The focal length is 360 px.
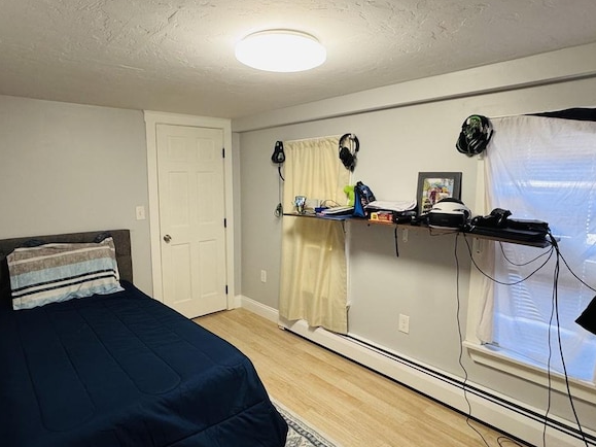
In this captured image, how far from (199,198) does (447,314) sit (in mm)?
2582

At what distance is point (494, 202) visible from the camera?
2.15 metres

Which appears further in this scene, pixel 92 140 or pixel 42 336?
pixel 92 140

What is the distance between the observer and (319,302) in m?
3.22

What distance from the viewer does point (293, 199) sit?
3.38m

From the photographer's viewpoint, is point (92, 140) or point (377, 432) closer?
point (377, 432)

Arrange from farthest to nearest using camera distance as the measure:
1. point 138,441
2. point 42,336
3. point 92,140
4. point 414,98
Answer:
1. point 92,140
2. point 414,98
3. point 42,336
4. point 138,441

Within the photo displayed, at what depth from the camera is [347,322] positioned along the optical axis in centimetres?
308

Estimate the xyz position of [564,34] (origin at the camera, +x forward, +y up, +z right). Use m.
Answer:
(1.61, 0.84, 1.18)

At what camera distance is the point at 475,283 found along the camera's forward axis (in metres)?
2.30

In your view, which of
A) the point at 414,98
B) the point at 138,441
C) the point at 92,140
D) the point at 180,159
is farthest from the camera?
the point at 180,159

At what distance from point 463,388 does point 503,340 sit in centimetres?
43

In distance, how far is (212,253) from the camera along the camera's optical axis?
12.9 ft

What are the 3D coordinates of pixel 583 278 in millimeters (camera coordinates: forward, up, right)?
(1894, -282, 1461)

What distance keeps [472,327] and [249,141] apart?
2.75 m

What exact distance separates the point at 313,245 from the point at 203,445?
6.29 ft

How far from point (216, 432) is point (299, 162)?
89.7 inches

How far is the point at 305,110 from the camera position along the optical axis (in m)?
3.10

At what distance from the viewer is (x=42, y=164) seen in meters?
2.79

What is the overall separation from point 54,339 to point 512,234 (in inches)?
98.6

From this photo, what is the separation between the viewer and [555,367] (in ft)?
6.61

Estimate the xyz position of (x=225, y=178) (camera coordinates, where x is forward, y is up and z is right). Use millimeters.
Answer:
(3934, 498, -804)

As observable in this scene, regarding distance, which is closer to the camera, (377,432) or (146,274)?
(377,432)
